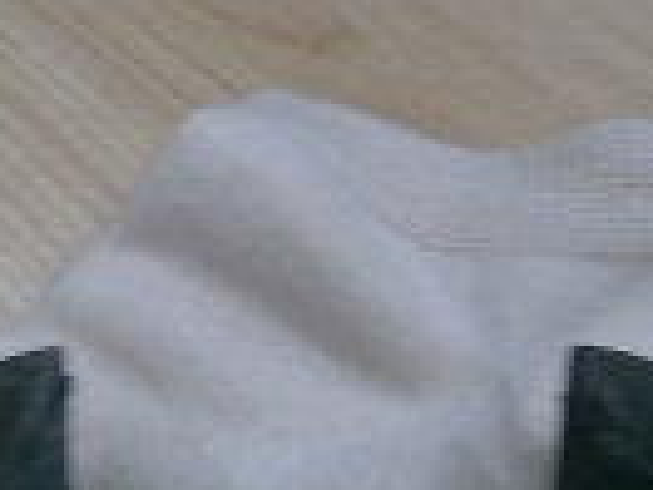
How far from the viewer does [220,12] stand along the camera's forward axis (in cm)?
15.4

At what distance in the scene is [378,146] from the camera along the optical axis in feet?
0.435

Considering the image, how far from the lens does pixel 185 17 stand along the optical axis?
154mm

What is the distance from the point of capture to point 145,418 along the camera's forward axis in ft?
0.317

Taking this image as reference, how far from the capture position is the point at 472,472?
9.5cm

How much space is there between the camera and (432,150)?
0.138 metres

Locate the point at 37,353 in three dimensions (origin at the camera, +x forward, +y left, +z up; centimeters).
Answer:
(9.5, 2.6, -1.0)

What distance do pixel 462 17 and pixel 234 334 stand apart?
0.235 ft

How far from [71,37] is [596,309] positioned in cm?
8.3

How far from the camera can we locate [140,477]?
93mm

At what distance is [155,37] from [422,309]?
6.7 centimetres

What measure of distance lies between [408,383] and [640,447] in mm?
27

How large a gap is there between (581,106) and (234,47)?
4.7 cm

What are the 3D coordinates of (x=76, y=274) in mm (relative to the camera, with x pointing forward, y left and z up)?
(112, 26, -3)

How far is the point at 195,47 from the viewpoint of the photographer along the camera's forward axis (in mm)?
150

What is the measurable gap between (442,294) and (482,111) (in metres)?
0.045

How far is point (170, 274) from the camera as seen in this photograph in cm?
10.8

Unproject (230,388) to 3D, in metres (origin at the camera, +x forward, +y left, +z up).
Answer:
(0.099, 0.009, -0.013)
